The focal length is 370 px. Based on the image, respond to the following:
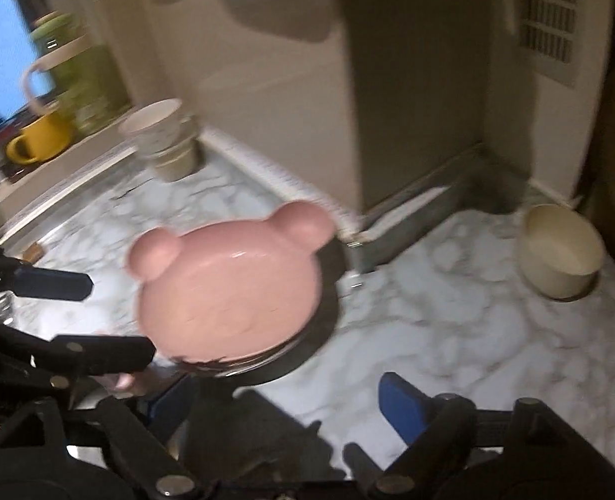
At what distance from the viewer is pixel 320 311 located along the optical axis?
1.297 ft

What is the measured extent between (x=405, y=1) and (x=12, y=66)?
68.1 cm

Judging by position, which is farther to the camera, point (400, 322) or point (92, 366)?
point (400, 322)

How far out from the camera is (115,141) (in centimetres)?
61.6

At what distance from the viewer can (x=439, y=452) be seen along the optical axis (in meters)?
0.06

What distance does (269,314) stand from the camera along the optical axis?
14.40 inches

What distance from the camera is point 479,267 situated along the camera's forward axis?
1.342 feet

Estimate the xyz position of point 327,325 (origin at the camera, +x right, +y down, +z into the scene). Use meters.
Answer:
(0.021, 0.078, 0.382)

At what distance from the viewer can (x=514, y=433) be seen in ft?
0.22

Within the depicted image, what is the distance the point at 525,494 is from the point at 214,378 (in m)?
0.35

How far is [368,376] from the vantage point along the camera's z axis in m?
0.34

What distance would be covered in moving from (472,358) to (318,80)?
0.978 feet

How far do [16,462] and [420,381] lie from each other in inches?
13.17

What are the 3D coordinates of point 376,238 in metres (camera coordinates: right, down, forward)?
(0.073, -0.013, 0.387)

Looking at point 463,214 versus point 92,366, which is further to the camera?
point 463,214

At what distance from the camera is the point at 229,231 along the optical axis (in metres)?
0.41

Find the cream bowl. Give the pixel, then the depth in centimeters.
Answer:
(560,249), 40.2 centimeters

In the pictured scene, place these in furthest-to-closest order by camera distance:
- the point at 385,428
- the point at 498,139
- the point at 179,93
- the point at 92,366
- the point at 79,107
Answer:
the point at 179,93 → the point at 79,107 → the point at 498,139 → the point at 385,428 → the point at 92,366
